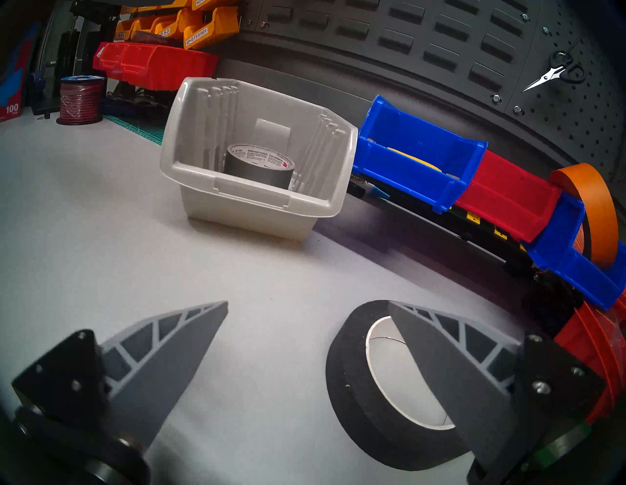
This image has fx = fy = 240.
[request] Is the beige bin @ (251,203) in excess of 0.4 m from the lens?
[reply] No
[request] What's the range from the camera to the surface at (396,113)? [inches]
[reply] Approximately 12.5 in
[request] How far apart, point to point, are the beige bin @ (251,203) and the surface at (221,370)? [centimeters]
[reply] Approximately 12.4 cm
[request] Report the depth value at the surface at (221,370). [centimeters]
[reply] Approximately 12.7 cm
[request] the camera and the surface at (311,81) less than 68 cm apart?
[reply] Yes
